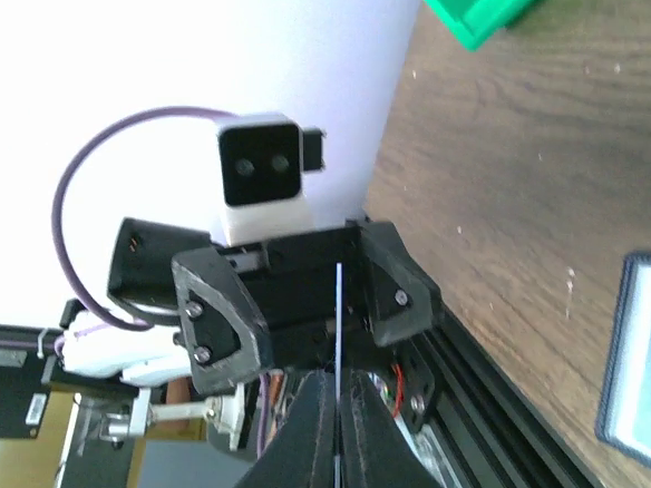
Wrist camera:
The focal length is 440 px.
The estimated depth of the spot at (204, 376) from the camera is 19.9 cm.
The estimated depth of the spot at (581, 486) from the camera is 24.7 cm.
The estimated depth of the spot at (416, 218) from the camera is 49.7 cm.
